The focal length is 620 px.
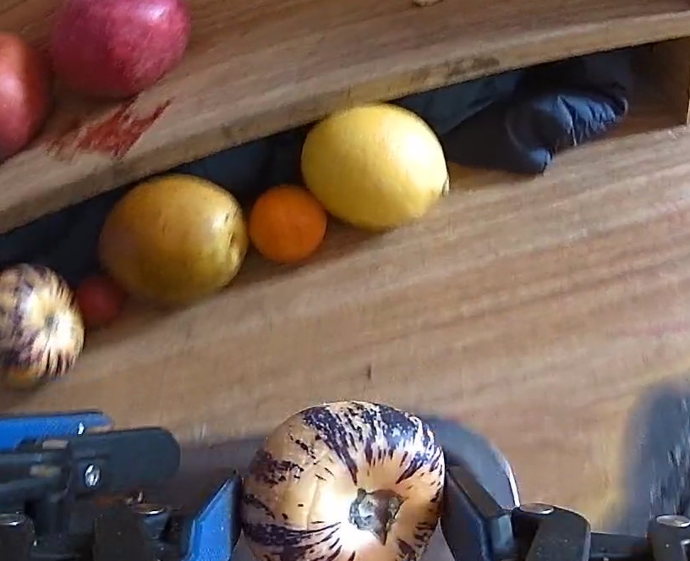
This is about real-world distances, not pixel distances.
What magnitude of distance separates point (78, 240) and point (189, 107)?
89 millimetres

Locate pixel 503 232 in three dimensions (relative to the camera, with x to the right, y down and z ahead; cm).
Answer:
(7.0, -2.2, 27.3)

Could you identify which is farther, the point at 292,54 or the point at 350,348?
the point at 292,54

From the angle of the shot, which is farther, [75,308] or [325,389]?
[75,308]

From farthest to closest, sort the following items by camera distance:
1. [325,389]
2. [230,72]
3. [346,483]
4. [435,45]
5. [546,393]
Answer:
[230,72], [435,45], [325,389], [546,393], [346,483]

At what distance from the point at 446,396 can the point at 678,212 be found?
0.138 meters

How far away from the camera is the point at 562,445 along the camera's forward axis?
203 mm

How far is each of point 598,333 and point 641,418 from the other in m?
0.039

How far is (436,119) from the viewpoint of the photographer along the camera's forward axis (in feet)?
0.952

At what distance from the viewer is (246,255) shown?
29.9 cm

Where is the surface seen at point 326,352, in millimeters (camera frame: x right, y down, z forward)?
(-7, 29, 253)

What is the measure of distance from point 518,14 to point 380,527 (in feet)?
0.769

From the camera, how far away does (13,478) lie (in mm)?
113

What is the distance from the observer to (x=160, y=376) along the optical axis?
26.5 centimetres

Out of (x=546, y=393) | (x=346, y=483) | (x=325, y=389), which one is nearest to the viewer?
(x=346, y=483)

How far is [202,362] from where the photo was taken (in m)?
0.264

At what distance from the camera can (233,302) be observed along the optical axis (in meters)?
0.283

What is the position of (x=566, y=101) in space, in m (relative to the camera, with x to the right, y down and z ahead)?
(0.104, -0.085, 0.277)

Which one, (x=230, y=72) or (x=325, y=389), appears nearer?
(x=325, y=389)

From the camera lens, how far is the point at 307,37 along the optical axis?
0.289m

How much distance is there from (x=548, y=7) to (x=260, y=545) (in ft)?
0.843

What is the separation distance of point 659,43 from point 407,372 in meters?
0.205

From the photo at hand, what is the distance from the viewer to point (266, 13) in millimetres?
317
